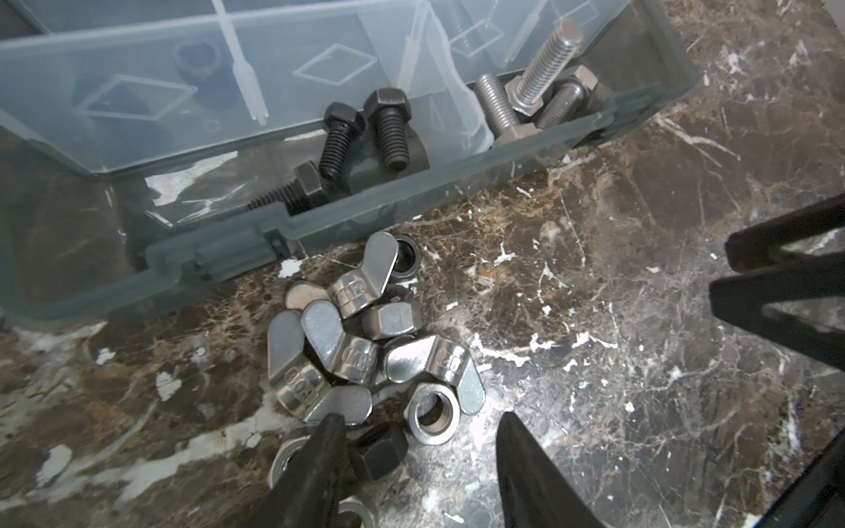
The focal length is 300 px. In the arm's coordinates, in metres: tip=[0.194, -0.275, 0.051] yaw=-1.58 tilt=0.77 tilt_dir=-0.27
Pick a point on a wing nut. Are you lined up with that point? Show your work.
Wing nut: pixel (311, 379)
Going straight down, the gripper lands at: (391, 409)
Offset right in the picture ≈ -0.035 m
Offset up in the picture ≈ 0.014 m
Picture right, in the arm's axes = (cos(yaw), sin(yaw)) = (cos(-1.58), sin(-1.58)) = (-0.009, -1.000)
Picture up, in the arm's axes = (-sin(yaw), cos(yaw)) = (1.000, -0.009)
Move = offset right * picture right + offset up * picture up = -0.035 * (-0.009, -1.000) + 0.014 * (1.000, -0.009) = (0.014, 0.035) m
Target = tip + move = (0.194, -0.275) + (0.014, 0.035) = (0.208, -0.240) m
Length of the move = sqrt(0.014^2 + 0.035^2) = 0.038 m
Lined up (within 0.02 m)? 0.038 >= 0.02, so no
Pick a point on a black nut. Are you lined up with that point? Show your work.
Black nut: pixel (379, 452)
Going straight down, the gripper lands at: (391, 409)
Offset right in the picture ≈ -0.008 m
Offset up in the picture ≈ -0.011 m
Picture right, in the arm's axes = (cos(yaw), sin(yaw)) = (cos(-1.58), sin(-1.58)) = (-0.009, -1.000)
Picture up, in the arm's axes = (-sin(yaw), cos(yaw)) = (1.000, -0.009)
Move = offset right * picture right + offset up * picture up = -0.008 * (-0.009, -1.000) + (-0.011) * (1.000, -0.009) = (-0.011, 0.008) m
Target = tip + move = (0.194, -0.275) + (-0.011, 0.008) = (0.183, -0.267) m
Length of the move = sqrt((-0.011)^2 + 0.008^2) = 0.014 m
Lined up (within 0.02 m)? 0.014 < 0.02, so yes
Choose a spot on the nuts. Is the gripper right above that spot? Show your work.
Nuts: pixel (365, 338)
Going straight down, the gripper lands at: (391, 409)
Offset right in the picture ≈ -0.014 m
Offset up in the picture ≈ 0.029 m
Picture right, in the arm's axes = (cos(yaw), sin(yaw)) = (cos(-1.58), sin(-1.58)) = (-0.009, -1.000)
Picture up, in the arm's axes = (-sin(yaw), cos(yaw)) = (1.000, -0.009)
Move = offset right * picture right + offset up * picture up = -0.014 * (-0.009, -1.000) + 0.029 * (1.000, -0.009) = (0.029, 0.014) m
Target = tip + move = (0.194, -0.275) + (0.029, 0.014) = (0.223, -0.261) m
Length of the move = sqrt(0.029^2 + 0.014^2) = 0.032 m
Lined up (within 0.02 m)? 0.032 >= 0.02, so no
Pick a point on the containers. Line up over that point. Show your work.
Containers: pixel (457, 104)
Going straight down, the gripper lands at: (391, 409)
Offset right in the picture ≈ 0.014 m
Offset up in the picture ≈ 0.113 m
Picture right, in the arm's axes = (cos(yaw), sin(yaw)) = (cos(-1.58), sin(-1.58)) = (-0.009, -1.000)
Picture up, in the arm's axes = (-sin(yaw), cos(yaw)) = (1.000, -0.009)
Move = offset right * picture right + offset up * picture up = 0.014 * (-0.009, -1.000) + 0.113 * (1.000, -0.009) = (0.113, -0.015) m
Target = tip + move = (0.194, -0.275) + (0.113, -0.015) = (0.307, -0.290) m
Length of the move = sqrt(0.113^2 + (-0.015)^2) = 0.114 m
Lined up before moving (within 0.02 m)? 0.114 >= 0.02, so no
